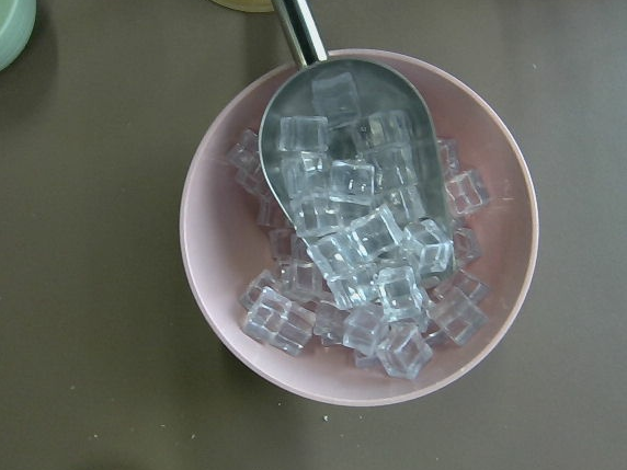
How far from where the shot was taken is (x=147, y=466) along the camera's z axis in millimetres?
372

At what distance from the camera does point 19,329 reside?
385 mm

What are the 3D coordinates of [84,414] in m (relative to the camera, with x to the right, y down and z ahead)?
(-0.170, 0.134, 0.377)

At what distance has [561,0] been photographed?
1.268 ft

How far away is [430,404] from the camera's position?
1.204 ft

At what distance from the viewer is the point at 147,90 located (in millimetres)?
396

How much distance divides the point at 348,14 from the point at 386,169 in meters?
0.17

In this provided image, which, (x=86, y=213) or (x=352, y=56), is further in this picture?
(x=86, y=213)

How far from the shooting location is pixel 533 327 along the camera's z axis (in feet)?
1.21

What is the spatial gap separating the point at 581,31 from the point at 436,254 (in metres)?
0.23

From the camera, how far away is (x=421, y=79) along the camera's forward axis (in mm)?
298

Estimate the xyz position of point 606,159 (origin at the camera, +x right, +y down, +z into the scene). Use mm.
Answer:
(218, -56, 375)

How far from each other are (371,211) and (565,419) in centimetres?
21.8

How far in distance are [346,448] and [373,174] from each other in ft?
0.67

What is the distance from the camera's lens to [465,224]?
338mm

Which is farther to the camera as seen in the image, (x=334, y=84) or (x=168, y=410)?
(x=168, y=410)

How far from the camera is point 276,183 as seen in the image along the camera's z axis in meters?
0.30

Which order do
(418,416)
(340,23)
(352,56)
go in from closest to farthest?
1. (352,56)
2. (418,416)
3. (340,23)

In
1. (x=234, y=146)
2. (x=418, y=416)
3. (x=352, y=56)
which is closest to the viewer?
(x=352, y=56)

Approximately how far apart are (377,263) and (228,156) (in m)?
0.11

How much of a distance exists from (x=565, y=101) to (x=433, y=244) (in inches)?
7.39

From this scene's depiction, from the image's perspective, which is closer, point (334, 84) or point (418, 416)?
point (334, 84)

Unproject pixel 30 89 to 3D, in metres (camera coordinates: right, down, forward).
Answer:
(-0.224, -0.115, 0.400)
